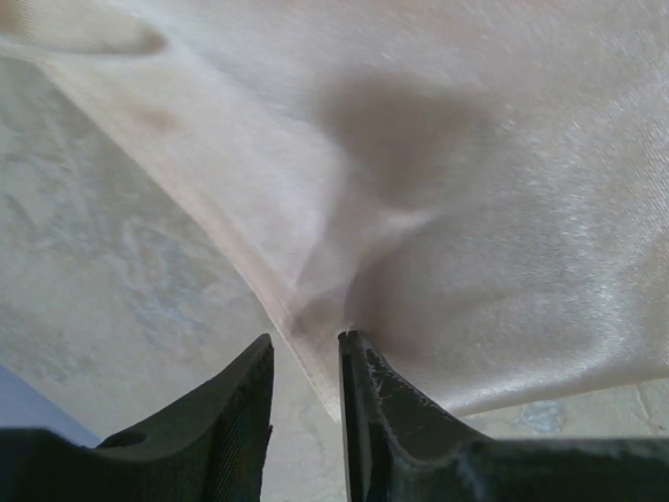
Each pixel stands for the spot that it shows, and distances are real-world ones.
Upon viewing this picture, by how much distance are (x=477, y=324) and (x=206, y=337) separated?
11.7 centimetres

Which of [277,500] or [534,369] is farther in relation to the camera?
[277,500]

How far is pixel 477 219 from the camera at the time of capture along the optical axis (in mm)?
118

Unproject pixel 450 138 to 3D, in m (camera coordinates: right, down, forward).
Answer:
(0.025, -0.025, 0.108)

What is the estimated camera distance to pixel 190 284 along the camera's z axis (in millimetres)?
187

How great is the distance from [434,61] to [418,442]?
0.237 feet

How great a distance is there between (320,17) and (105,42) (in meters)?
0.063

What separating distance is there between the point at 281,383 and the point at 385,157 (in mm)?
120

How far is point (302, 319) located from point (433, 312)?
0.151 ft

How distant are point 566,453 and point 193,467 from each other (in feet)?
0.149

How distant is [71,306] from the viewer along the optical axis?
9.53 inches

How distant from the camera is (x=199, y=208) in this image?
15.5 cm

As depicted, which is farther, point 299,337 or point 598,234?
point 299,337

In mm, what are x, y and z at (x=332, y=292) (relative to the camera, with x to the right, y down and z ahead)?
(0, 13, 153)

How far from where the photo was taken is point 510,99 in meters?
0.098

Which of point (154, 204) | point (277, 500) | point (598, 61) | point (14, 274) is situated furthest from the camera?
point (277, 500)

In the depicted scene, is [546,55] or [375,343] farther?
[375,343]

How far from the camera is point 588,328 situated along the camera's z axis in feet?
0.405

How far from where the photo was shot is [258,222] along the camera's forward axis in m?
0.148

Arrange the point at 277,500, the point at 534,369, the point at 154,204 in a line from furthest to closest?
1. the point at 277,500
2. the point at 154,204
3. the point at 534,369

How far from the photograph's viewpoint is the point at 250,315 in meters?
0.183

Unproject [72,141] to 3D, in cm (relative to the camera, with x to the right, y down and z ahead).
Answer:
(-8.7, -3.6, 16.4)

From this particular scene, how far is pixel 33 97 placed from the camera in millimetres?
159
